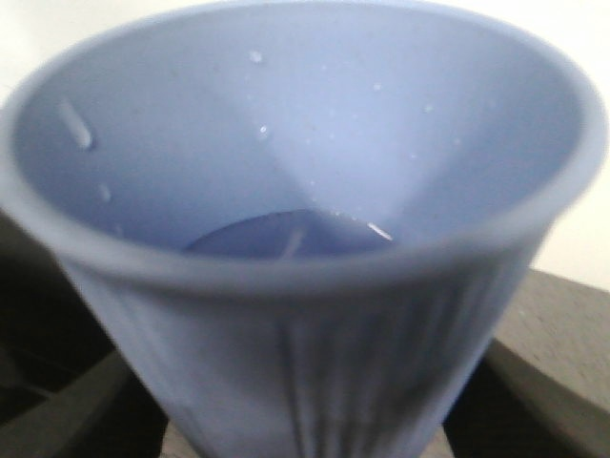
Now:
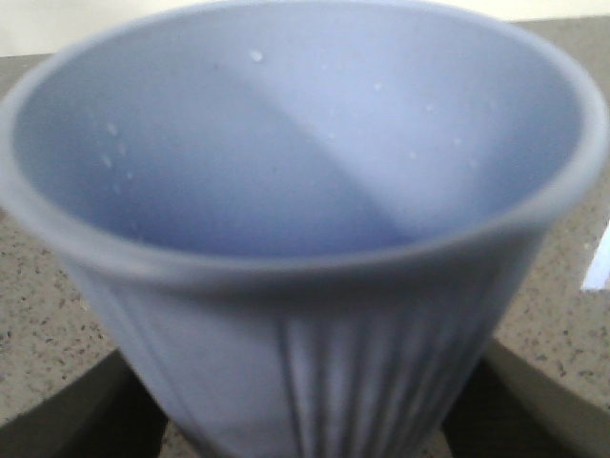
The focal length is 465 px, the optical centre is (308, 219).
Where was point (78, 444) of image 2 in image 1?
on the gripper
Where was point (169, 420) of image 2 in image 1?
on the gripper
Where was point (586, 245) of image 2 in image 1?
out of view
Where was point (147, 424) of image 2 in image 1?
on the gripper
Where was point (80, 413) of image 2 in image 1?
on the gripper
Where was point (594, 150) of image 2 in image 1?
moved
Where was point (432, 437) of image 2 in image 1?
on the gripper
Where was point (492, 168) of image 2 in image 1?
moved
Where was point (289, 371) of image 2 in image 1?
moved
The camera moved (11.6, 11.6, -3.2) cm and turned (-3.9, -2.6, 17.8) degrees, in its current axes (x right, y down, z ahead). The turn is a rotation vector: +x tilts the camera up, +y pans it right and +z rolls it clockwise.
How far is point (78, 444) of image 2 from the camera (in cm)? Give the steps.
Same point in image 1: it moves with the camera, so can't triangulate
Depth ≈ 6.4 cm
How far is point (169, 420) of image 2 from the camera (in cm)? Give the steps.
Same point in image 1: it moves with the camera, so can't triangulate
Depth ≈ 7.1 cm
